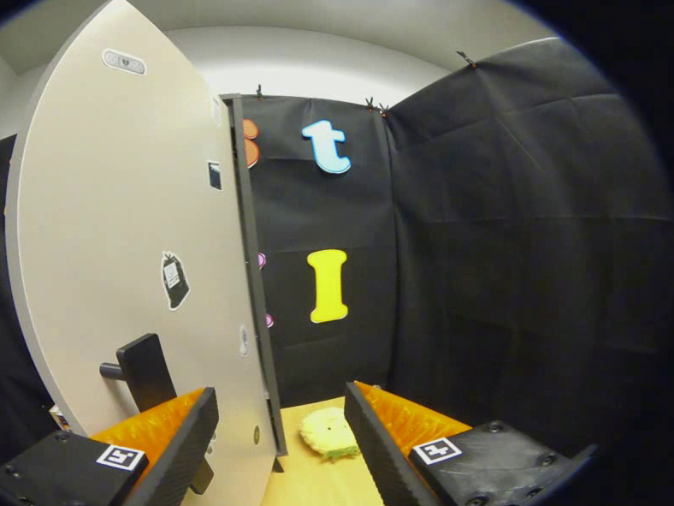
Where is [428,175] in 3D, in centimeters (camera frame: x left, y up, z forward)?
(-38.9, 36.4, 107.7)

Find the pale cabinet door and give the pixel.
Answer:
[126,242]

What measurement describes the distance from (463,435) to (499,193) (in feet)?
3.004

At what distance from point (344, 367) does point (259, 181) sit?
0.975 metres

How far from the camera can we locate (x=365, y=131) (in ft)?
4.036

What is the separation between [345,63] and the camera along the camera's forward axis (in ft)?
4.011

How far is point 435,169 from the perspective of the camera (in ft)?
3.409

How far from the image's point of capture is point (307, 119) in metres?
1.104

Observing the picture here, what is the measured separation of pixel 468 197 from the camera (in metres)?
0.913

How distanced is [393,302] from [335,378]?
1.549 feet

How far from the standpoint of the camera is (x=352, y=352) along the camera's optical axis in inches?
46.53

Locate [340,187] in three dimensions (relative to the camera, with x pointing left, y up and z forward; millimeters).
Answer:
(-24, 311, 1151)

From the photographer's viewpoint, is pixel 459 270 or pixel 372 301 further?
pixel 372 301

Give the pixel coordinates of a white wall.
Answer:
(305, 57)

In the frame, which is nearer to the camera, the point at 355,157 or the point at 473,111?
the point at 473,111

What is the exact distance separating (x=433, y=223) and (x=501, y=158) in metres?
0.424

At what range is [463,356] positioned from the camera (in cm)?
92.6

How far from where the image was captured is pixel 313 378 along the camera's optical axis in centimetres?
111.0

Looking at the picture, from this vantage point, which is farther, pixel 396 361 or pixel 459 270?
pixel 396 361
